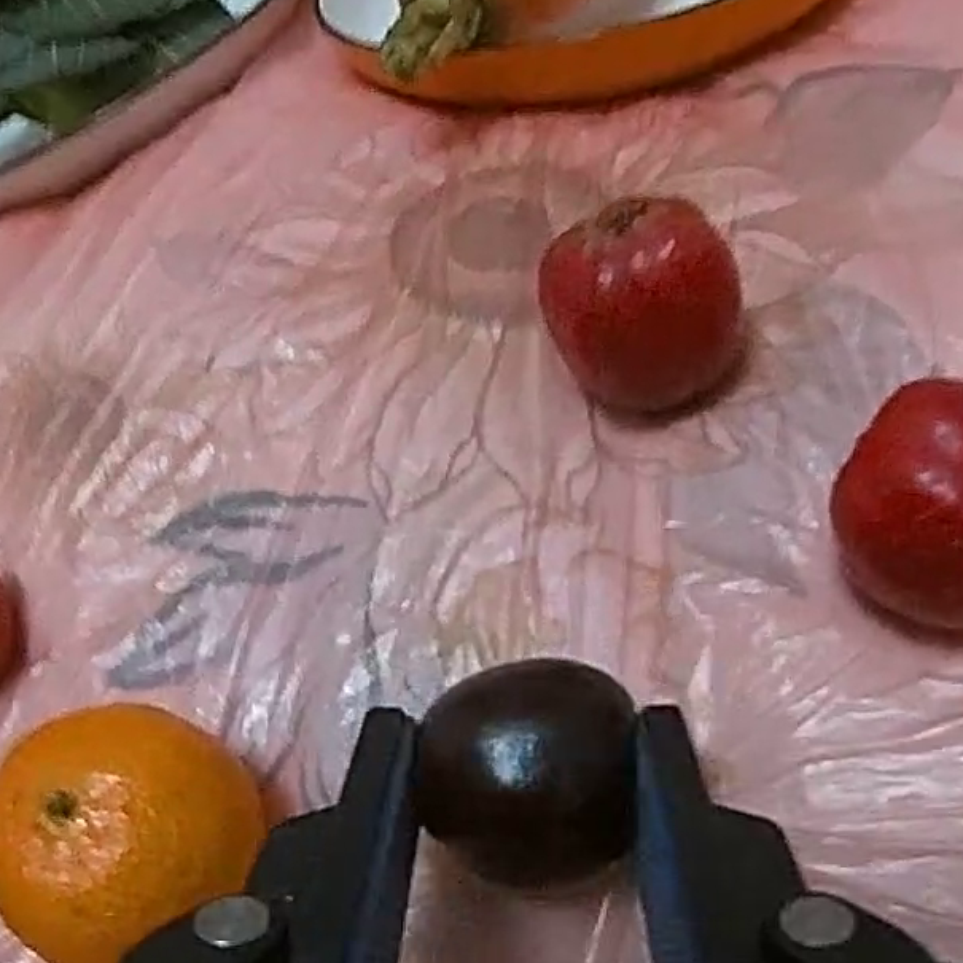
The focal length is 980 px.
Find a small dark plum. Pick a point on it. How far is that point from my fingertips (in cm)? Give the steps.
Where the fingertips would meet: pixel (527, 752), depth ≈ 12.9 cm
Small dark plum: pixel (529, 795), depth ≈ 10.7 cm
Forward = object depth − fingertip depth = 10.7 − 12.9 = -2.2 cm
Right of the fingertips ≈ 0.0 cm
Down from the fingertips ≈ -0.1 cm
Straight-line distance = √(forward² + right² + down²) = √((-2.2)² + 0.0² + (-0.1)²) = 2.2 cm
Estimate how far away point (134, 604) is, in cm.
17.0
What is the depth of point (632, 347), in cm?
15.5
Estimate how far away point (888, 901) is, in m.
0.107
